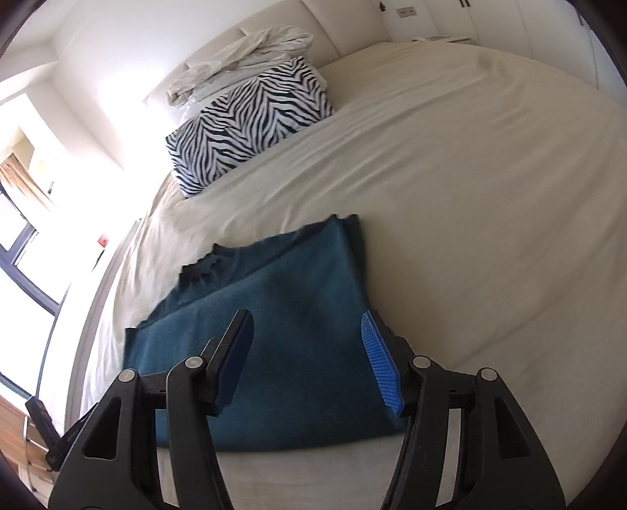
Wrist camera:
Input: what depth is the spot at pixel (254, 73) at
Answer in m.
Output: 0.731m.
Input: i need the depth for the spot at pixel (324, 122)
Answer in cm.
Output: Somewhere near 60.9cm.
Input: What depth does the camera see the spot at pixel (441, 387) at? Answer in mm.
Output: Maybe 61mm.
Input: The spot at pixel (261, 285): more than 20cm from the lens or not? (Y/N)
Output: Y.
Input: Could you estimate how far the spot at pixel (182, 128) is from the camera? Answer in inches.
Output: Roughly 29.7in.
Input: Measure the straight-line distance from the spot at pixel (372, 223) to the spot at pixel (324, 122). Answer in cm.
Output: Just about 46.3cm.
